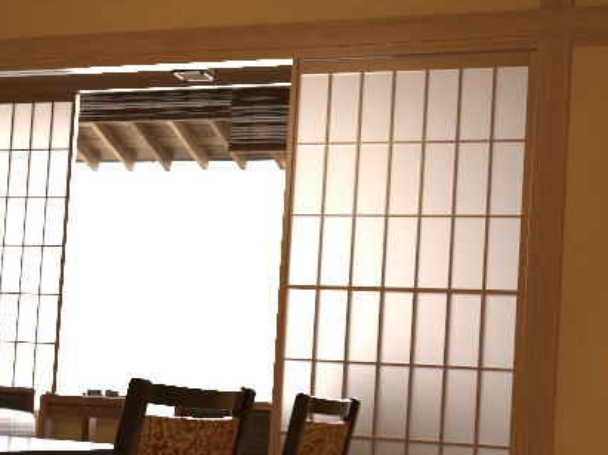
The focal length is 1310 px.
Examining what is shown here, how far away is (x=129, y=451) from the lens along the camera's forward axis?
230cm

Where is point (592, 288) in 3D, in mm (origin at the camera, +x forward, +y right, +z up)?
(4968, 1066, -232)

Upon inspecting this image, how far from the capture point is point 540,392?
496 centimetres

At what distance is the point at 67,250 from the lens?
7577 mm

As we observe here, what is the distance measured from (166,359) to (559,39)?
9.30m

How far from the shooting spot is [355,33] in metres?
5.39

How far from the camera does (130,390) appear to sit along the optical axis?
231 cm

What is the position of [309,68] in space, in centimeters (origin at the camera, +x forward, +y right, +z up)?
(547, 2, 65)

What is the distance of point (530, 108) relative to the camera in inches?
203

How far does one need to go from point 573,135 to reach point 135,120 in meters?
3.23

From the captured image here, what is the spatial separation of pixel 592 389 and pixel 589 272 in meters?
0.43

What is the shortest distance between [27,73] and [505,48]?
2.14m

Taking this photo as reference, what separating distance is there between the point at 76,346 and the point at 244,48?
362 inches

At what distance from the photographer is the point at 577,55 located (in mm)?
5121

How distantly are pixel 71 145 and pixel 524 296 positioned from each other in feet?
11.4

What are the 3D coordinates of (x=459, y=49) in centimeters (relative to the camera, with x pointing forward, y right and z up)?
(526, 60, 69)

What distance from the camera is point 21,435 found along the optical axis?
6637mm

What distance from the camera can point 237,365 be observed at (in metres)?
13.6
